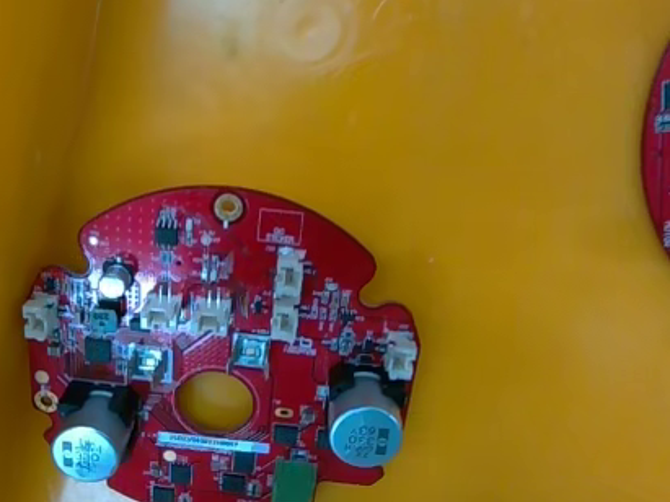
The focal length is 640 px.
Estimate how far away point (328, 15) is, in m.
0.142
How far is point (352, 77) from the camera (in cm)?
14.4
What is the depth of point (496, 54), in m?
0.142
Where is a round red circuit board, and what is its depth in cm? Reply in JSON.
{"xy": [282, 300], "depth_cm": 14.0}
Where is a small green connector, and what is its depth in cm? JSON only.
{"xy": [294, 486], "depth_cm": 15.4}
